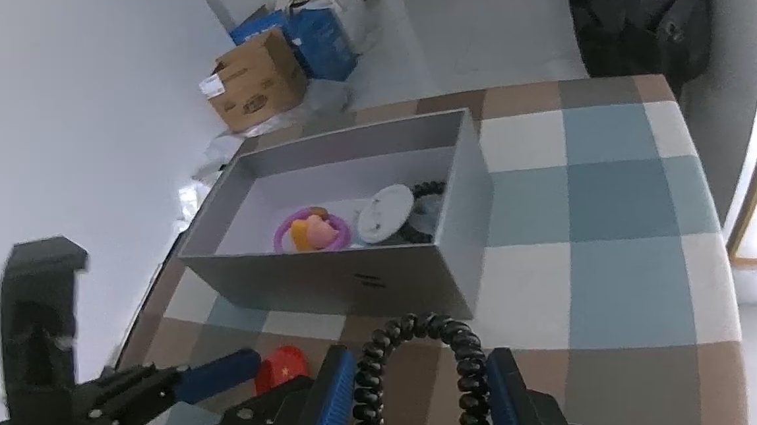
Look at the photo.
1. Suppose the planner mirrors the frame horizontally. Which side, right or left, holds the grey box @ x=220, y=232? Return JSON.
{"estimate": "right"}
2. If arms enter from the left and right edges of the photo and the nearer arm always does the grasp, should the left arm take the grey box @ x=220, y=232? Return JSON.
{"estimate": "yes"}
